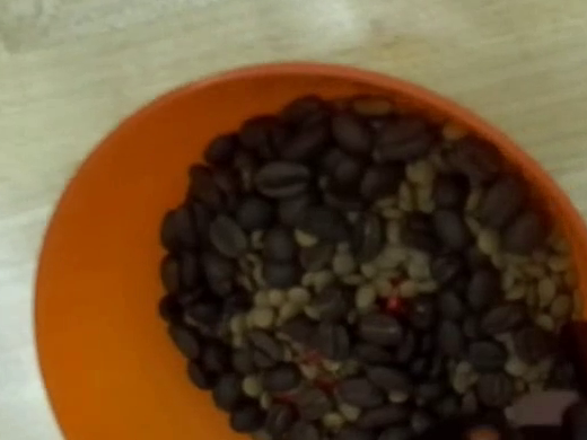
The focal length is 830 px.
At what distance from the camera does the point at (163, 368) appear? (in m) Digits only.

0.21

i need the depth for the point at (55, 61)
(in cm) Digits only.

21

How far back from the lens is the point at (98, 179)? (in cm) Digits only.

18

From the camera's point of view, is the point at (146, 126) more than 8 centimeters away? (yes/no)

yes

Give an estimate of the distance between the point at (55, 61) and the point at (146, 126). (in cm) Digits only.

5

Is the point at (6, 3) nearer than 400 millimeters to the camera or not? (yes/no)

yes

